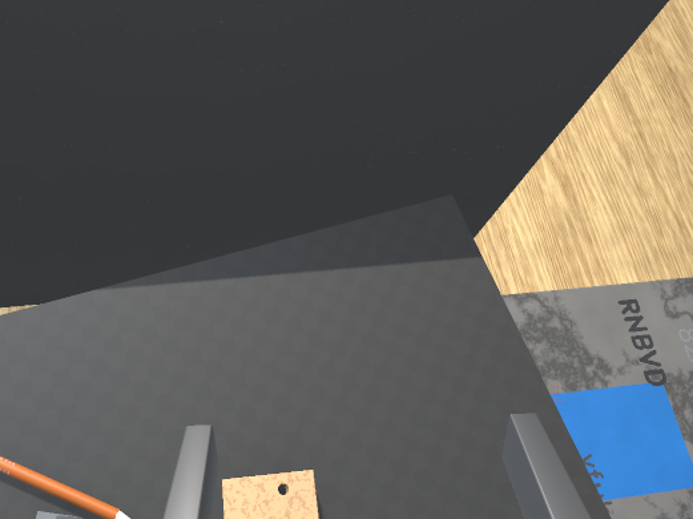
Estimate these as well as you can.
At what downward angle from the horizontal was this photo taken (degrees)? 65 degrees
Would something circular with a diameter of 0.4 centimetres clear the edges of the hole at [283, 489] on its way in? Yes
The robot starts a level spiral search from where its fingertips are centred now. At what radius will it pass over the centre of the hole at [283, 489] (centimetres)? 1.1 centimetres
